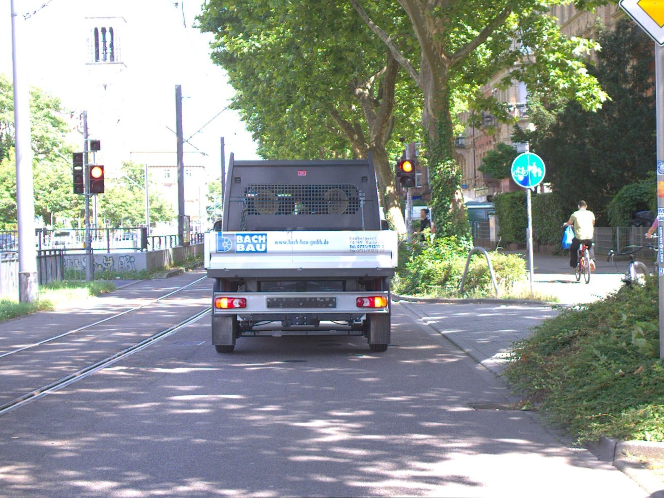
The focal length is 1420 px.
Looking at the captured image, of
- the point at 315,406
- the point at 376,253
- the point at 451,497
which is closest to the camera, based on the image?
the point at 451,497

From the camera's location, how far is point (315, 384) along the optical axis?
44.0 feet

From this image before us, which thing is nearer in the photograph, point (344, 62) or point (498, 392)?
point (498, 392)

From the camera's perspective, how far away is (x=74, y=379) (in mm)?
13915

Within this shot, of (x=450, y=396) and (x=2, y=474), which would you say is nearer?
(x=2, y=474)

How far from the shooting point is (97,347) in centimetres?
1747

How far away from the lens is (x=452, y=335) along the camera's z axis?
1907 cm

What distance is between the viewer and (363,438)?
32.3ft

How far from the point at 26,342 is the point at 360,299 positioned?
5.29 m

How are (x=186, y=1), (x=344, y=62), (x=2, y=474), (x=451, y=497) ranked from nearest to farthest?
1. (x=451, y=497)
2. (x=2, y=474)
3. (x=186, y=1)
4. (x=344, y=62)

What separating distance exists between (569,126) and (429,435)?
124 ft

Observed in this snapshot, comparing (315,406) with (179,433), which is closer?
(179,433)

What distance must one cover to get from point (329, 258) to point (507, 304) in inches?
374

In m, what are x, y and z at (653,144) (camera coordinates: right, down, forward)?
(10.58, -3.44, 46.78)

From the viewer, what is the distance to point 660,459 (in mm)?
8519

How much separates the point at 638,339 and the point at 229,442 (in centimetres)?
299

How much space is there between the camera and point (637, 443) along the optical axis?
875cm

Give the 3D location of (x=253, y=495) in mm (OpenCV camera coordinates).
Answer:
(-433, 1355, 7890)

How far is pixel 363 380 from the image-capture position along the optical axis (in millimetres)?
13679

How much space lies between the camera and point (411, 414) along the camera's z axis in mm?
11298

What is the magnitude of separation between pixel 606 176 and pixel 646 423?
3816 cm

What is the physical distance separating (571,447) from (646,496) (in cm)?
159

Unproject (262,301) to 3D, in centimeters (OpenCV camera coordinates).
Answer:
(-75, 57, 1546)
